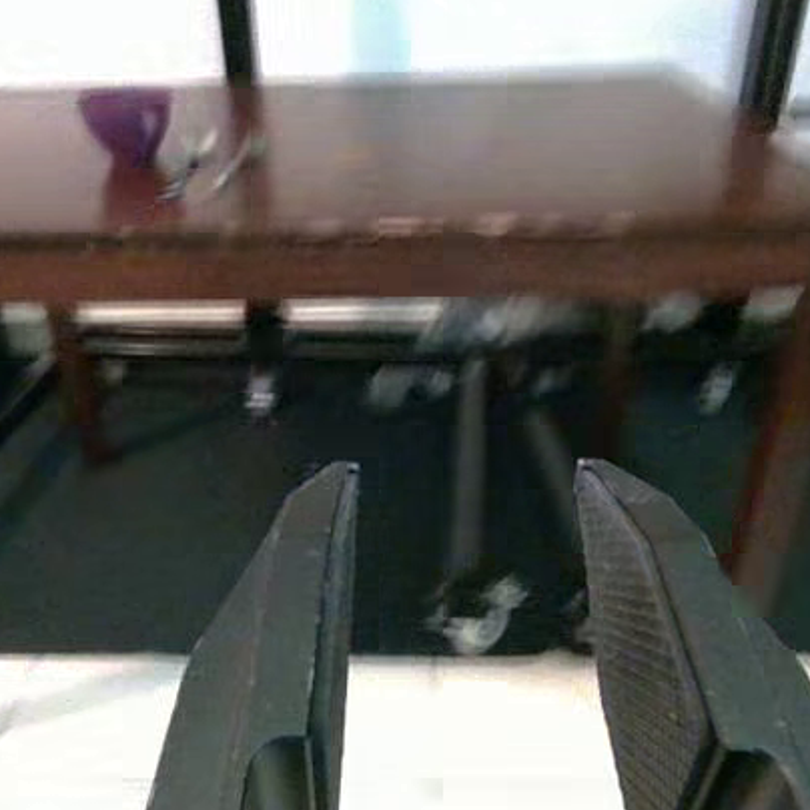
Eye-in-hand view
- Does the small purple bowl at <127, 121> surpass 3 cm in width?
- Yes.
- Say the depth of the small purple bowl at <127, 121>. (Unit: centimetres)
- Around 78.9 cm.
